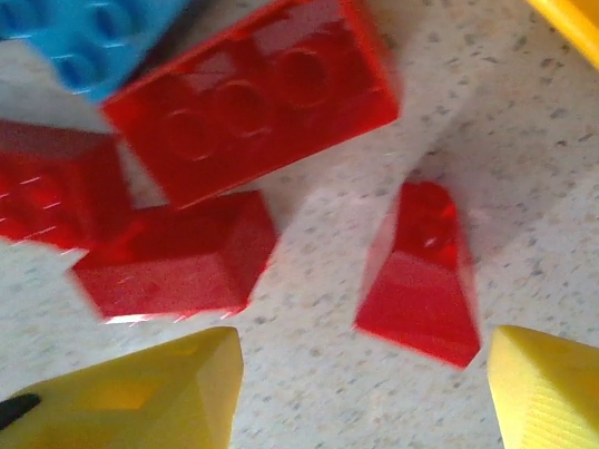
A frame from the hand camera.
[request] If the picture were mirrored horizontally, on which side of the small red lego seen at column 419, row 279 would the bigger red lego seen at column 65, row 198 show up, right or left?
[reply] right
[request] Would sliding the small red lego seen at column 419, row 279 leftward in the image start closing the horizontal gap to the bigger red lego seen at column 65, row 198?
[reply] yes
